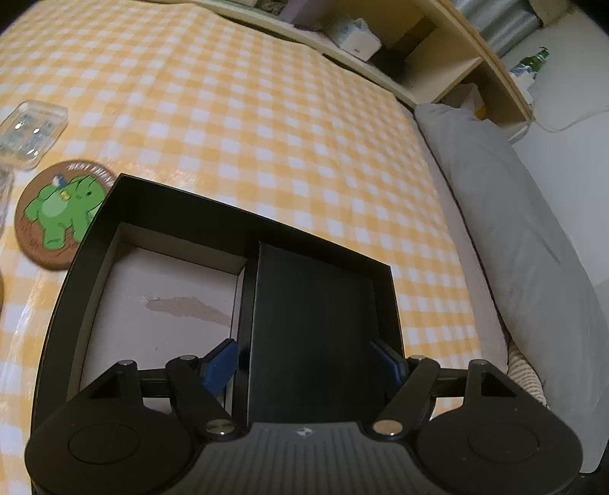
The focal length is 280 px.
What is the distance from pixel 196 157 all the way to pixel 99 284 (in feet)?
0.50

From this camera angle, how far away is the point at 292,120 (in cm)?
33.2

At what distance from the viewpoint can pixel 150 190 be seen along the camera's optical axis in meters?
0.14

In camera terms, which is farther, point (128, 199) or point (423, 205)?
point (423, 205)

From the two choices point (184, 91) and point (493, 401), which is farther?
point (184, 91)

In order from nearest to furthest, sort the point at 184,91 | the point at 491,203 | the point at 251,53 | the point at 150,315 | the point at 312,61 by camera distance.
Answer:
the point at 150,315 < the point at 184,91 < the point at 251,53 < the point at 312,61 < the point at 491,203

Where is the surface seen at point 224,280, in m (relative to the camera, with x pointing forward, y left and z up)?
(0.204, 0.058, -0.002)

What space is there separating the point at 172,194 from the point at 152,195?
0.01m

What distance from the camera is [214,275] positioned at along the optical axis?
201mm

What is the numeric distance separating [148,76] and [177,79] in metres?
0.04

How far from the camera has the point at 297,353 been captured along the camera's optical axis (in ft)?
0.50

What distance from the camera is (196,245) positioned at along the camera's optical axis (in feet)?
0.59

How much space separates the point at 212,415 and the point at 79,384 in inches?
4.75

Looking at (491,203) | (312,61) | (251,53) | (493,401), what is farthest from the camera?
(491,203)

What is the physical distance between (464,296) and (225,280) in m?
0.36

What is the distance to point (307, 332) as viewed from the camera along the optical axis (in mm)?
162

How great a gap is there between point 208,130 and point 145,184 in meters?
0.16

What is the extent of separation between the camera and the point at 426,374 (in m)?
0.09

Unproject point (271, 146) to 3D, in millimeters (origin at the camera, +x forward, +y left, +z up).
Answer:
(293, 36, 146)

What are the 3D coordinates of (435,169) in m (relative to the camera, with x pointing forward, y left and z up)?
(0.540, -0.288, 0.236)

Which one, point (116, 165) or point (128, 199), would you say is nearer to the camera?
point (128, 199)

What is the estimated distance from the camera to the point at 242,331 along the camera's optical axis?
0.16 meters

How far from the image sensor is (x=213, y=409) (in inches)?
2.71
